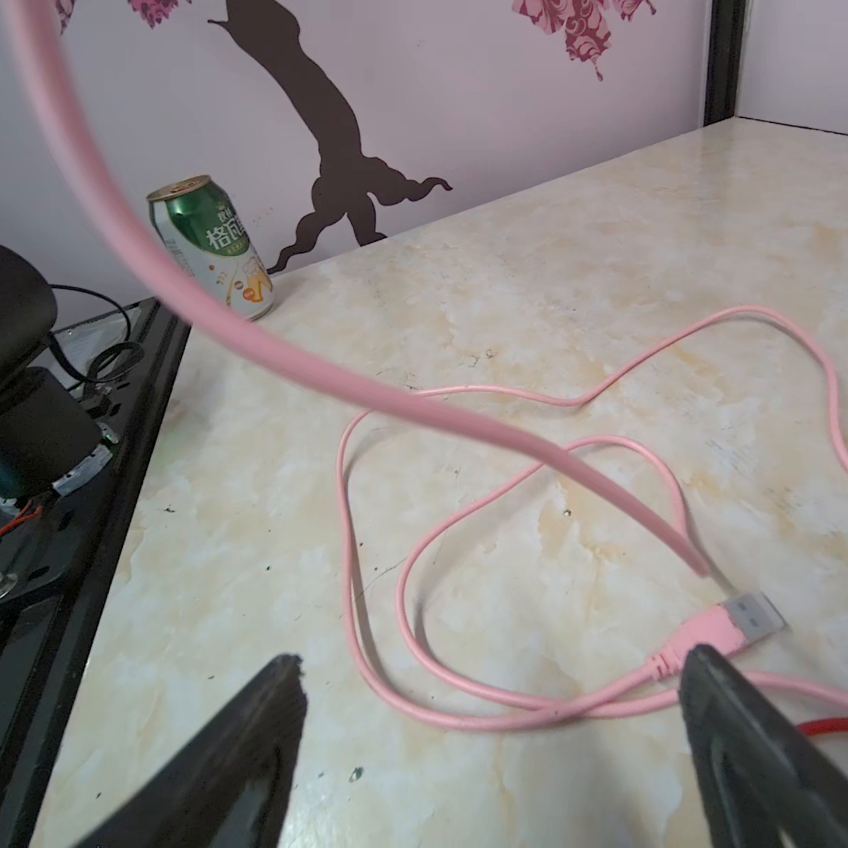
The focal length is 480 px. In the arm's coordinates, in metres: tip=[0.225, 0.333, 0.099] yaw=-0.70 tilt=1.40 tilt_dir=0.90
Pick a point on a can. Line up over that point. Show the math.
Can: pixel (193, 213)
Where the gripper would land: (534, 817)
Gap right in the picture ≈ -0.242 m
Gap up in the picture ≈ 0.361 m
Picture right, in the arm's axes = (cos(yaw), sin(yaw)) = (cos(-0.70), sin(-0.70)) = (0.765, -0.644)
Picture up, in the arm's axes = (-sin(yaw), cos(yaw)) = (0.644, 0.765)
Move = gap right · picture right + gap up · picture up = -0.242 · (0.765, -0.644) + 0.361 · (0.644, 0.765) = (0.047, 0.432) m
Goal = tip + move = (0.225, 0.333) + (0.047, 0.432) = (0.272, 0.765) m
Length of the move = √(0.047² + 0.432²) = 0.435 m
Lined up before the move (within 0.02 m)? 0.435 ≥ 0.02, so no
